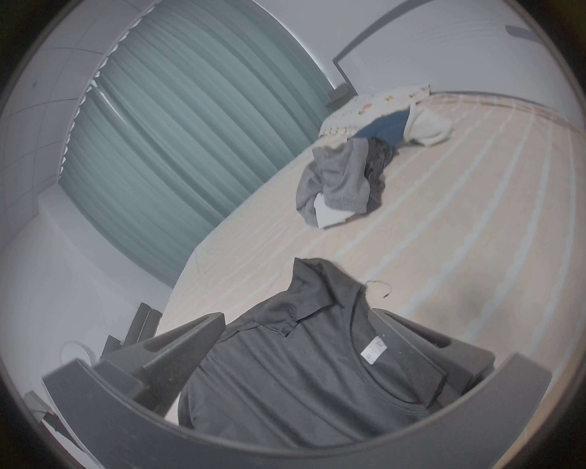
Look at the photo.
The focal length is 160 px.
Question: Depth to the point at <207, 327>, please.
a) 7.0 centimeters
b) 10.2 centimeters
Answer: a)

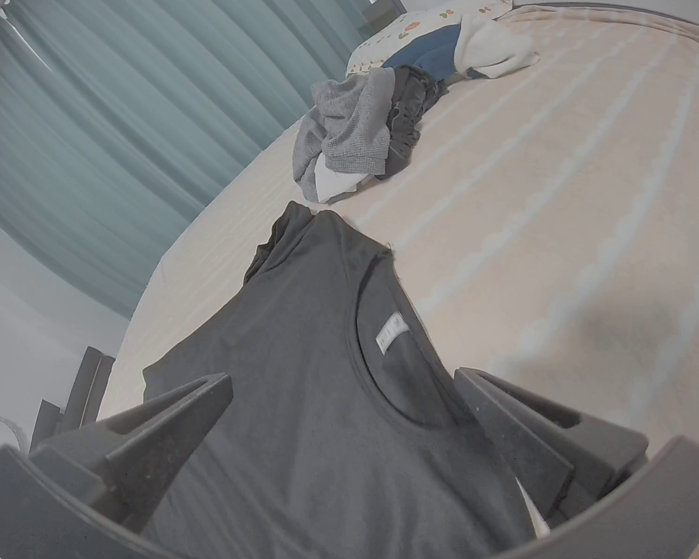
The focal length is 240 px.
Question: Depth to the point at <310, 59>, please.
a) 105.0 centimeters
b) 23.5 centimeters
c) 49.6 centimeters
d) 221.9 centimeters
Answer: a)

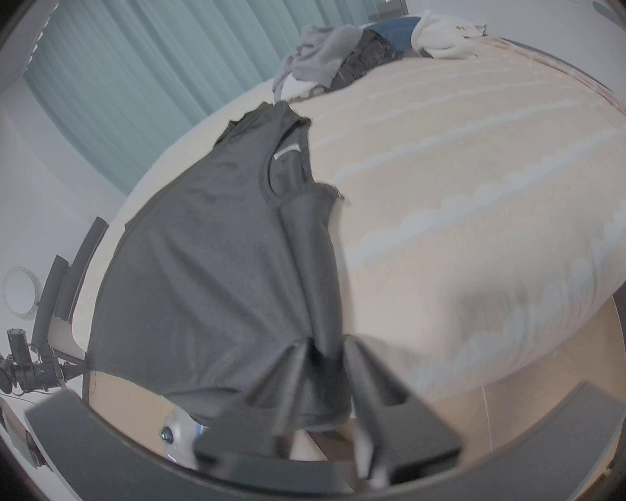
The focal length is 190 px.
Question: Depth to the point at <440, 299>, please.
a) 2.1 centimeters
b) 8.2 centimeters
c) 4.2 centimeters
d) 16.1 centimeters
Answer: b)

